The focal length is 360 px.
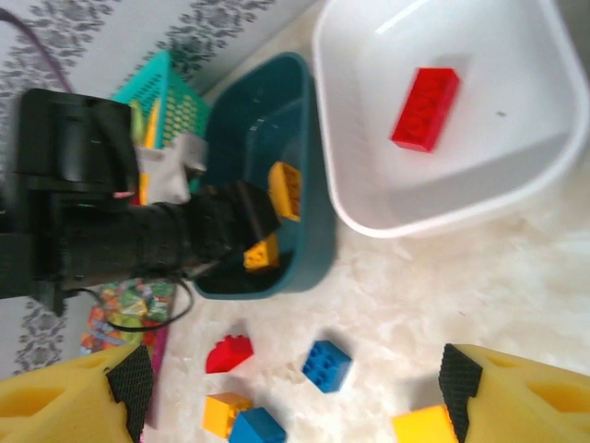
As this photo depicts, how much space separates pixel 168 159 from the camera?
0.325 metres

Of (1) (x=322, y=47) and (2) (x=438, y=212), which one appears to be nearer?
(2) (x=438, y=212)

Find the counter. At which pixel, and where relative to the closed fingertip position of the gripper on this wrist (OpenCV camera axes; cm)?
(516, 305), offset (14.6, 1.8, 14.5)

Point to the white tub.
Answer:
(516,185)

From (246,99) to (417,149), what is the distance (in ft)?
0.721

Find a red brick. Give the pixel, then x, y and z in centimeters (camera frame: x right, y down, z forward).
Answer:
(425, 108), at (10.4, -9.3, 28.8)

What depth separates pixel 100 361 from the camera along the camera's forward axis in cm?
7.9

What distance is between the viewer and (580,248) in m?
0.223

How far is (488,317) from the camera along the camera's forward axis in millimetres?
249

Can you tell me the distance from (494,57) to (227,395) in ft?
1.318

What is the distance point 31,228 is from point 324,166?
0.746 feet

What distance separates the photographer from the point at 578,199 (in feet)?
0.750

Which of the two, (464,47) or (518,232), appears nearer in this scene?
(518,232)

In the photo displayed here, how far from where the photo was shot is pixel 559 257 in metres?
0.229

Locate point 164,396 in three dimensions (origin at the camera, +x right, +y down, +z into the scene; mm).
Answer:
(-175, 229, 483)

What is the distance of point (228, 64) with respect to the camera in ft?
1.770

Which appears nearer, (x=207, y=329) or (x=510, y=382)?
(x=510, y=382)

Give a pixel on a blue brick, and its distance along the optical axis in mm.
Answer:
(327, 363), 304 mm

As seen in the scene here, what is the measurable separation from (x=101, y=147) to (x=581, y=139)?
0.266 metres

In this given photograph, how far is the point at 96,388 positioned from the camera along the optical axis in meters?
0.069

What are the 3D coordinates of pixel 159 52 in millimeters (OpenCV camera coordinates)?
(-182, -231, 480)
